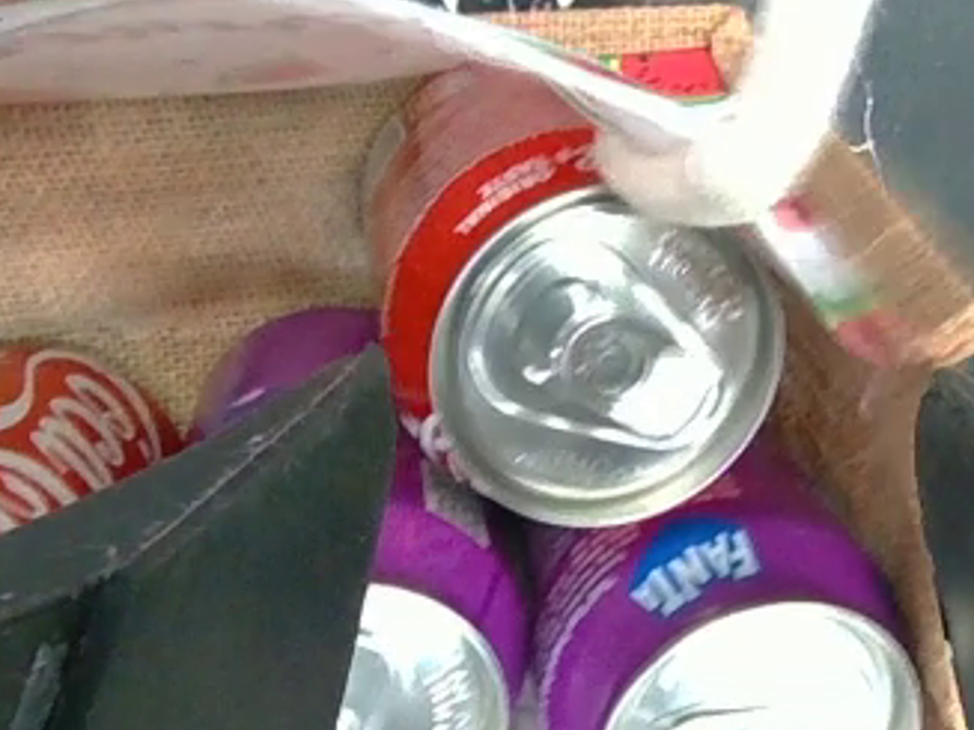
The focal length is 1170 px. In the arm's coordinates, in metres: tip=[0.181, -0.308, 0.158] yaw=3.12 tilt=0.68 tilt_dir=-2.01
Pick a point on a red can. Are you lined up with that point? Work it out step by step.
Red can: pixel (22, 430)
Where the gripper would land, going straight down: (598, 334)
Gap right in the image ≈ -0.092 m
Gap up in the image ≈ -0.030 m
Image right, in the arm's axes = (cos(yaw), sin(yaw)) = (cos(3.12), sin(3.12)) = (-1.000, 0.022)
Image up, in the arm's axes = (-sin(yaw), cos(yaw)) = (-0.022, -1.000)
Move = gap right * image right + gap up * image up = -0.092 * (-1.000, 0.022) + (-0.030) * (-0.022, -1.000) = (0.093, 0.028) m
Goal = tip + move = (0.181, -0.308) + (0.093, 0.028) = (0.274, -0.280) m
Distance to move = sqrt(0.093^2 + 0.028^2) = 0.097 m
Lined up (within 0.02 m)? 0.097 >= 0.02, so no
